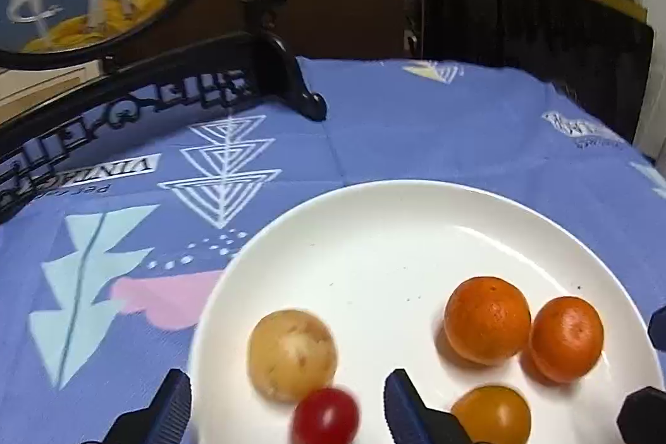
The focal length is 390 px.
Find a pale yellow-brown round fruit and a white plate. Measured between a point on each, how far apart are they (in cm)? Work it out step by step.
Pale yellow-brown round fruit: pixel (291, 353), depth ≈ 16.1 cm
White plate: pixel (393, 232), depth ≈ 24.0 cm
Difference across the image ≈ 9.0 cm
Depth difference = 24.0 − 16.1 = 7.9 cm
Distance = √(difference across the image² + depth difference²) = √(9.0² + 7.9²) = 12.0 cm
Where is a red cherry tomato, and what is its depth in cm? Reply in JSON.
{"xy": [324, 420], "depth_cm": 14.7}
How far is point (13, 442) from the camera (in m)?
0.170
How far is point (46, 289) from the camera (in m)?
0.247
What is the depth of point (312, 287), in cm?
21.8
